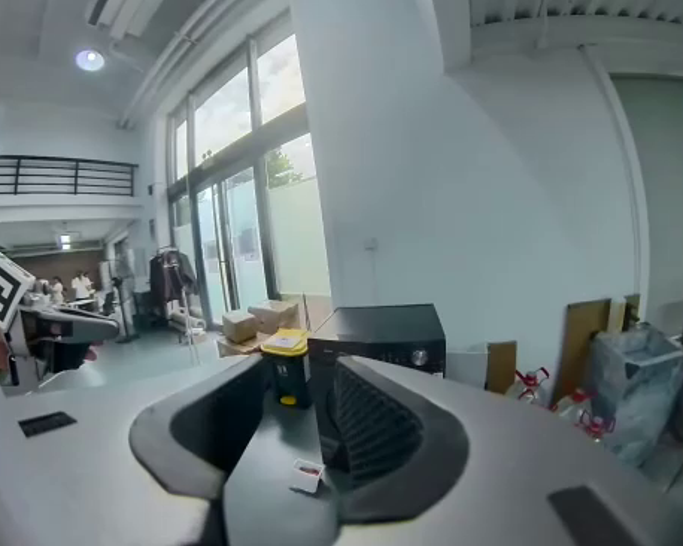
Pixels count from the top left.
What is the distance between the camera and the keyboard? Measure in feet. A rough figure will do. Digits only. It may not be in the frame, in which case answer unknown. unknown
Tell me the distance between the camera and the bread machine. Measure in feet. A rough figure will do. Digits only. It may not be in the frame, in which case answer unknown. unknown
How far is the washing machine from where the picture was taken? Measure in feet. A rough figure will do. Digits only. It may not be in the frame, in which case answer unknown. 3
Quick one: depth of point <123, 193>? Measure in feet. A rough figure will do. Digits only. 11
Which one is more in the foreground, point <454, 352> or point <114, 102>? point <454, 352>
